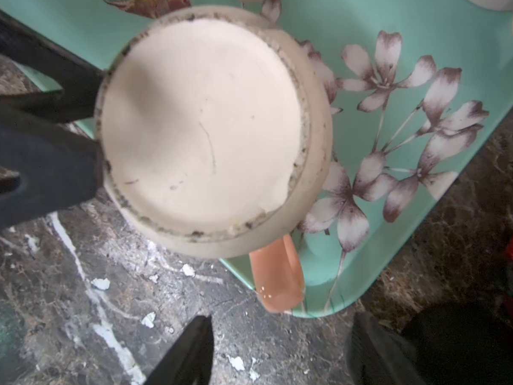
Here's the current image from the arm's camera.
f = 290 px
Query: The terracotta mug @ (213, 112): how wide?
Result: 2.9 in.
Query: How far into the scene is the teal floral tray @ (423, 67), counting from the camera?
Result: 7.2 in.
Query: Let me check the distance from the teal floral tray @ (423, 67) to the terracotta mug @ (213, 112).
Result: 5.9 in.
Query: depth of the terracotta mug @ (213, 112)
Result: 3.6 in.
